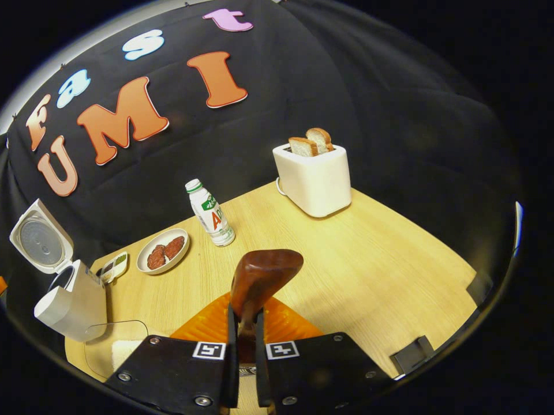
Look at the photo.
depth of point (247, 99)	56.8 centimetres
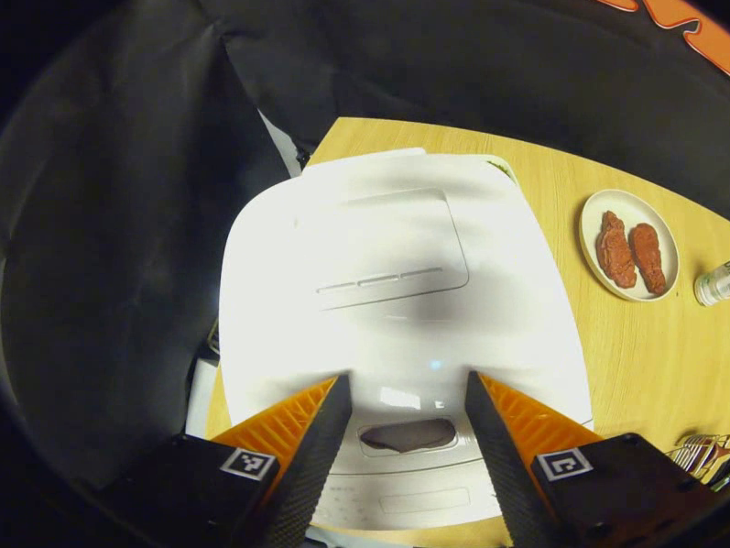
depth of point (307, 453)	8.7 centimetres
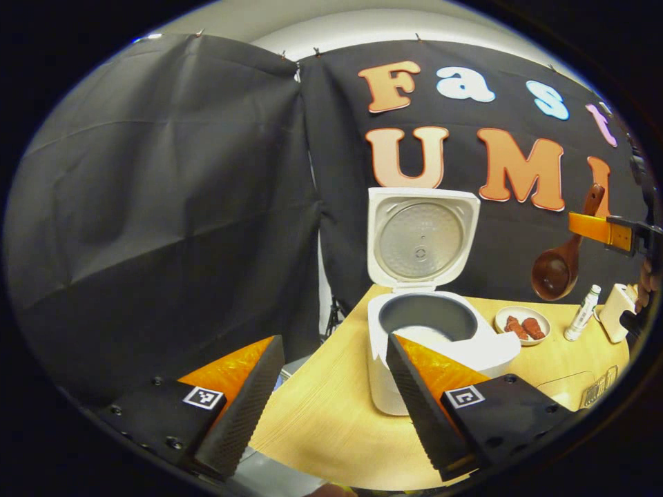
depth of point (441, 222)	41.3 centimetres
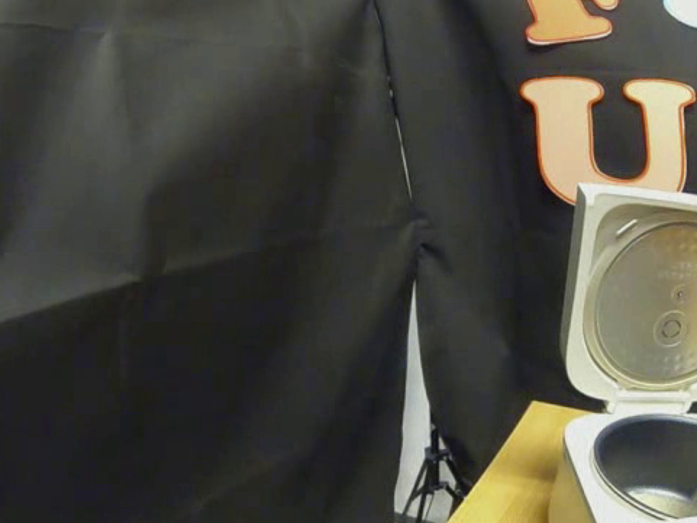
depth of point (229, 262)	62.6 centimetres
